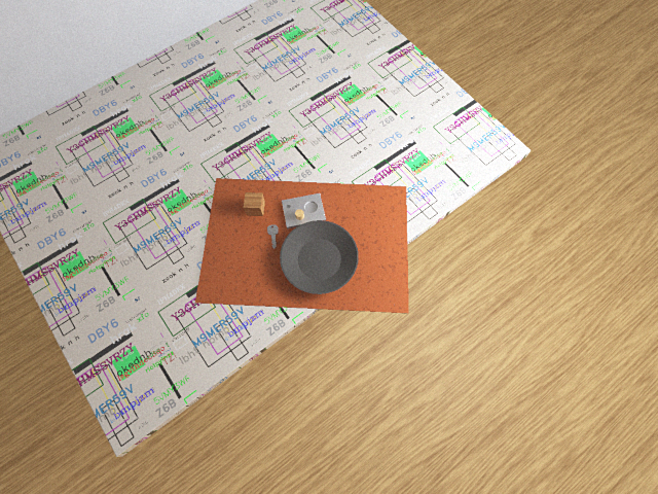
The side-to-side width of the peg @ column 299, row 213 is 1.7 cm.
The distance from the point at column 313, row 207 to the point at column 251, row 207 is 12.8 cm.
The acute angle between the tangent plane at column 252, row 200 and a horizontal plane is 0 degrees.
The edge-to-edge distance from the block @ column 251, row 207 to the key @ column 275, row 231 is 2.6 cm.
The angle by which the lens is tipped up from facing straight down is 22 degrees.
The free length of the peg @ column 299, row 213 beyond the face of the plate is 1.5 cm.
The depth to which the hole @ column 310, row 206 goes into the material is 0.7 cm.
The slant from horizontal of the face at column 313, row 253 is 0 degrees.
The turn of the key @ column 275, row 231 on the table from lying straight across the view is 84 degrees.
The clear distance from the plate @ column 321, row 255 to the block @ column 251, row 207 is 7.5 cm.
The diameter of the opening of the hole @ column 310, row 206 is 2.7 cm.
